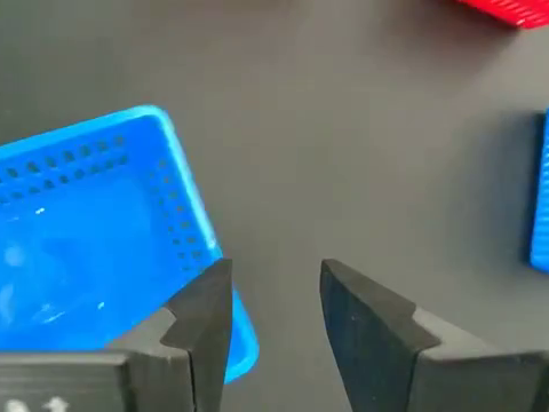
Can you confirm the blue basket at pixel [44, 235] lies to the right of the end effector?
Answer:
No
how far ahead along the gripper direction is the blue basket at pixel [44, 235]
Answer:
About 0.070 metres
